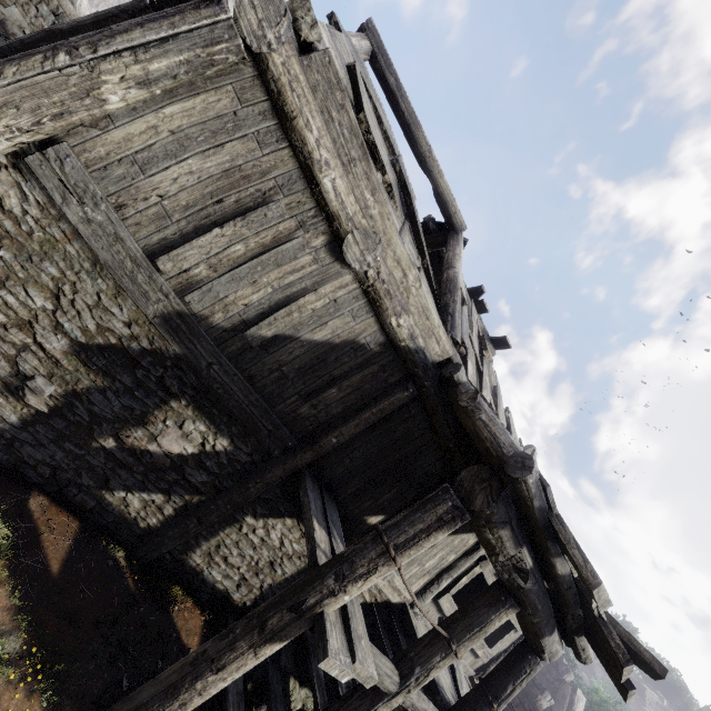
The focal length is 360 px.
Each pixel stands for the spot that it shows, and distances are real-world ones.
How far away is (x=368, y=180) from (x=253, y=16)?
1908mm

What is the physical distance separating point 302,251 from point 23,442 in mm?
4078

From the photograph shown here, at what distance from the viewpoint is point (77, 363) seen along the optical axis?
4113 mm

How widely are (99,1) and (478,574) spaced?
52.5m

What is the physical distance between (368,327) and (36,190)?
394 centimetres

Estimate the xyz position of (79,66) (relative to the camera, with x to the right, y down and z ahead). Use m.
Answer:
(-2.40, -2.52, 3.09)

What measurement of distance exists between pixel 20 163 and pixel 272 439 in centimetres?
412

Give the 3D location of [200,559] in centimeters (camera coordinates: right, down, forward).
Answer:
(-244, 321, 560)

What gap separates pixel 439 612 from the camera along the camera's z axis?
843 centimetres

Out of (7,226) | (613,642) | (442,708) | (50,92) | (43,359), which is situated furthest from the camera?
(442,708)

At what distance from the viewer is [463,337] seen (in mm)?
6438

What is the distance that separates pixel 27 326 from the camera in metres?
3.85

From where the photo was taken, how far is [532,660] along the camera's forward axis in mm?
5949

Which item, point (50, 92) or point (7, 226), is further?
point (7, 226)

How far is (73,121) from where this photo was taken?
11.0ft

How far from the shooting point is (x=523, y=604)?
487 centimetres

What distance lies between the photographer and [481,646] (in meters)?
9.32

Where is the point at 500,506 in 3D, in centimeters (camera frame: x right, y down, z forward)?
(159, 165, 391)

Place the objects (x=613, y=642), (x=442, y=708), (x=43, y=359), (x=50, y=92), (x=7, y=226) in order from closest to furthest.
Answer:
(x=50, y=92)
(x=7, y=226)
(x=43, y=359)
(x=613, y=642)
(x=442, y=708)

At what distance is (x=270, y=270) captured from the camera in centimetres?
445

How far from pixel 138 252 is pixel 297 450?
3.38 m

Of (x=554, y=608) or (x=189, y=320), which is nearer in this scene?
(x=189, y=320)

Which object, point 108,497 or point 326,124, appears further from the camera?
point 108,497
